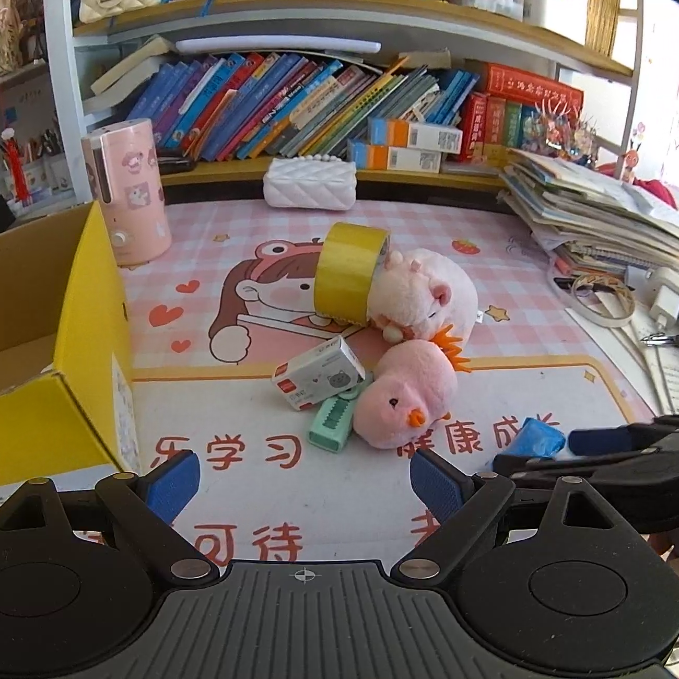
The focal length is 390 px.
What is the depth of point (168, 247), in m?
0.44
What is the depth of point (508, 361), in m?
0.30
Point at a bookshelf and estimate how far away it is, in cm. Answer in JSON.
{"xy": [305, 110], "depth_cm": 53.4}
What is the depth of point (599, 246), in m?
0.38
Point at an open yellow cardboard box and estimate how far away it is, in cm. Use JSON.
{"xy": [18, 418], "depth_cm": 13.2}
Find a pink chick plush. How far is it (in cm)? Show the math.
Position in the image: (405, 402)
Endpoints: (377, 448), (437, 347)
Size in the image = sqrt((437 - 377)^2 + (448 - 347)^2) = 117 px
Real size ≈ 7.2 cm
Depth = focal length * real size / size in the image = 390 * 7.2 / 117 = 24.0 cm
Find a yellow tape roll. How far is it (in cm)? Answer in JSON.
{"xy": [347, 272], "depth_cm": 27.7}
